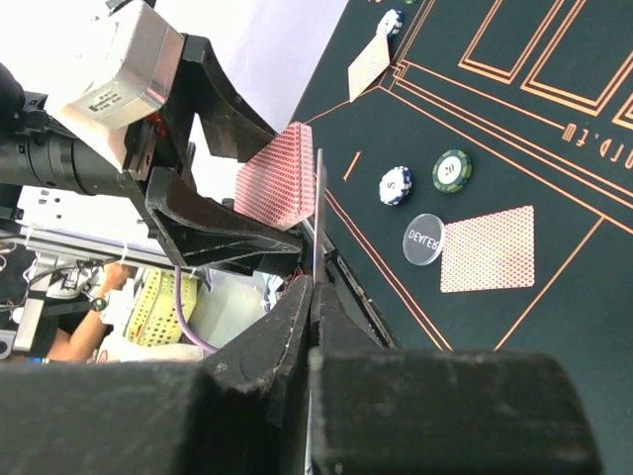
Would you say the spot at pixel (579,172) or the spot at pixel (333,177) is farther from the camera?
Answer: The spot at pixel (333,177).
Which is the more distant of the spot at pixel (435,192) and the spot at pixel (602,342)?
Answer: The spot at pixel (435,192).
how far is it the spot at pixel (435,192) to the spot at pixel (590,300)
Answer: Approx. 177 millimetres.
Let me know the depth of the spot at pixel (226,87).
Answer: Approx. 267 millimetres.
Could you estimate how far the spot at pixel (268,144) is from the camera?
Answer: Approx. 300 millimetres.
